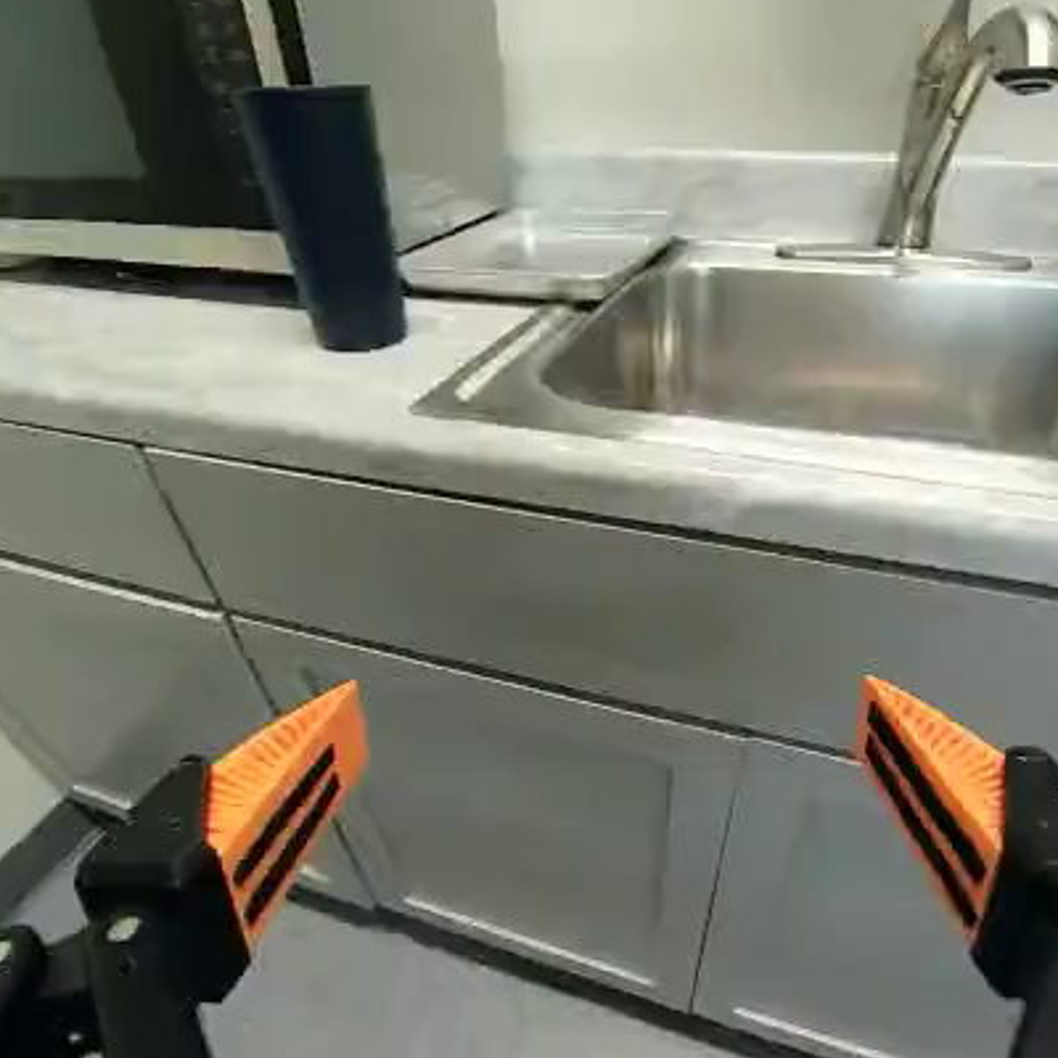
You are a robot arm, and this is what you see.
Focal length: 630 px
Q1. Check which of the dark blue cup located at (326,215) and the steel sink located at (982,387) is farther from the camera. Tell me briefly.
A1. The steel sink is the farther one.

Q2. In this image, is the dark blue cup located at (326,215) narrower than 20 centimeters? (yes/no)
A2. yes

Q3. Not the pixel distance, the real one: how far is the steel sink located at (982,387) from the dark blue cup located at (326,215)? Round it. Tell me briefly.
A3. About 66 centimeters, straight-line.

